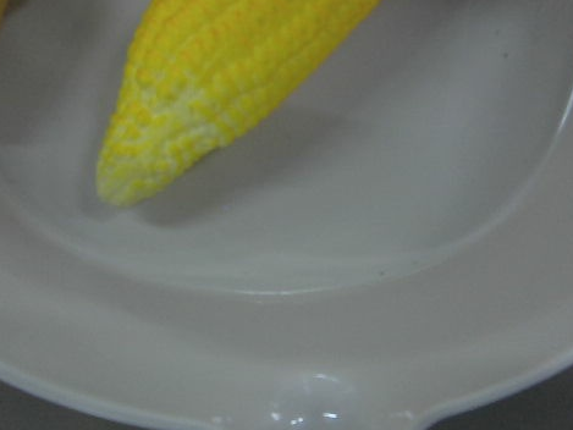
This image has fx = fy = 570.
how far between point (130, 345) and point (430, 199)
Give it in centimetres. 10.2 centimetres
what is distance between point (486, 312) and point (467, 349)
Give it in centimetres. 1.5 centimetres
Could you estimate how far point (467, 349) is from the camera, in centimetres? 15.0 centimetres
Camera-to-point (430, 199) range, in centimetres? 18.4 centimetres
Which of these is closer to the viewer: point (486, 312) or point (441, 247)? point (486, 312)
